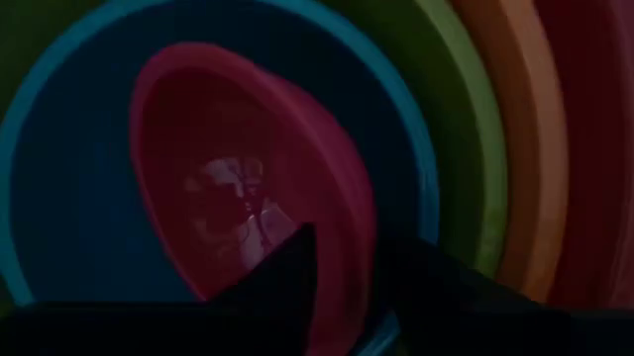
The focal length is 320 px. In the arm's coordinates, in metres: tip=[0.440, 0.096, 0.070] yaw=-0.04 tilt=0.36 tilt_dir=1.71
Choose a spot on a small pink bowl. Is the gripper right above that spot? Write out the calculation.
Small pink bowl: pixel (238, 178)
Going straight down, the gripper lands at: (349, 233)
Offset right in the image ≈ -0.042 m
Offset up in the image ≈ 0.018 m
Image right, in the arm's axes = (cos(yaw), sin(yaw)) = (cos(-0.04), sin(-0.04)) = (0.999, -0.040)
Image up, in the arm's axes = (-sin(yaw), cos(yaw)) = (0.040, 0.999)
Move = offset right × image right + offset up × image up = -0.042 × (0.999, -0.040) + 0.018 × (0.040, 0.999) = (-0.041, 0.020) m
New position = tip + move = (0.440, 0.096) + (-0.041, 0.020) = (0.399, 0.116) m
Distance to move = √((-0.041)² + 0.020²) = 0.046 m
Lined up (within 0.02 m)? 0.046 ≥ 0.02, so no
